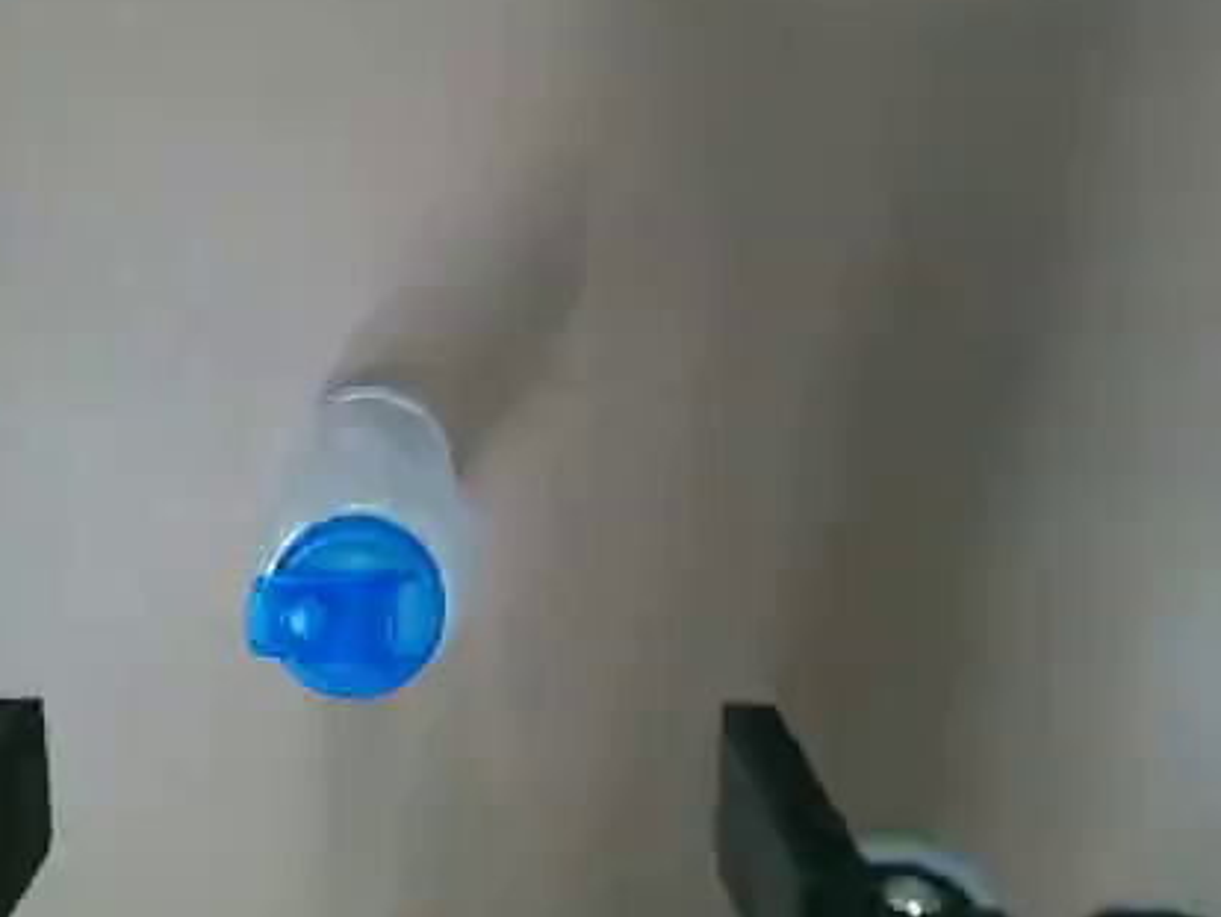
Q: would the blue cap located at <349, 600> be more than 10 centimetres across
(yes/no)
A: No
Q: Estimate the distance between the camera and the blue cap located at <349, 600>. No need to be exact. Spell it out.
A: Thirty-nine centimetres
